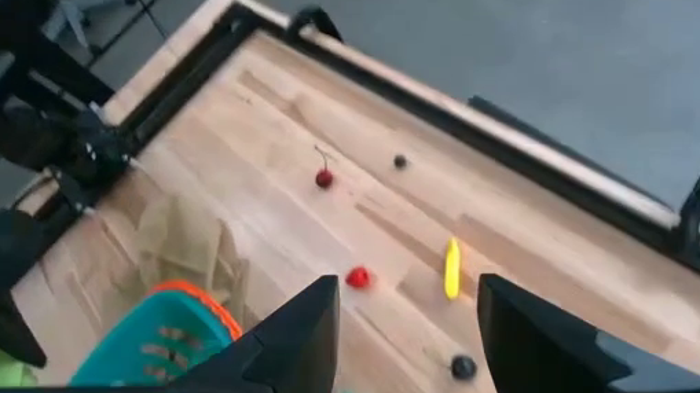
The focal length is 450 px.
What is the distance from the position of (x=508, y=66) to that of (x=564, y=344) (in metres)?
1.696

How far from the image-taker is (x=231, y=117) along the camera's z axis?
716 millimetres

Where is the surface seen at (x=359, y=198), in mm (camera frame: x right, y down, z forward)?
(13, 3, 553)

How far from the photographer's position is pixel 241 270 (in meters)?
0.574

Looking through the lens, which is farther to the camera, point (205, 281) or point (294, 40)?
point (294, 40)

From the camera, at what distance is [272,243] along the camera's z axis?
573mm

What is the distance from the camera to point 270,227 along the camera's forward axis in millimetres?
587

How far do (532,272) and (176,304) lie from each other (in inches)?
14.89

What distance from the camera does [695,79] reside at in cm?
130.4

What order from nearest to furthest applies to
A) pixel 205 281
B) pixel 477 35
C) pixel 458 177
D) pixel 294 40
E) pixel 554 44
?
pixel 458 177
pixel 205 281
pixel 294 40
pixel 554 44
pixel 477 35

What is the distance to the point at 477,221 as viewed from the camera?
479 millimetres

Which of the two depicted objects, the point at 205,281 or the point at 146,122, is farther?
the point at 146,122

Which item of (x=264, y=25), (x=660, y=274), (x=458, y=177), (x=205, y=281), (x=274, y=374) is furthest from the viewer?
(x=264, y=25)

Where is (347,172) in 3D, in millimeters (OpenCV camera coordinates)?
(-3, -31, 577)

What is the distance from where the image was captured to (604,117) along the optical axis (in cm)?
136.2

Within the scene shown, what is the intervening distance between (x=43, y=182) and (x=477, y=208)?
778 mm

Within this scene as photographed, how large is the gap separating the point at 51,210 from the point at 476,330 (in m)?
0.721

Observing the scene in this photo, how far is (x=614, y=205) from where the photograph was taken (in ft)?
1.396

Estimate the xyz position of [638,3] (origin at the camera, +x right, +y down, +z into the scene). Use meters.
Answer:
(0.993, -0.665, 1.501)

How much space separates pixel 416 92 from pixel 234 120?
0.294m

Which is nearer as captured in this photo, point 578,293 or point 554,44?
point 578,293

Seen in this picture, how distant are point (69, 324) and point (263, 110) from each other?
42.3 centimetres

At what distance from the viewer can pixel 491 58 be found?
1645 mm
